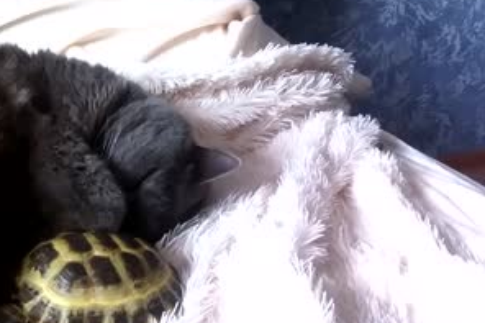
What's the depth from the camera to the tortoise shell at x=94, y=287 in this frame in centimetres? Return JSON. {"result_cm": 92.0}
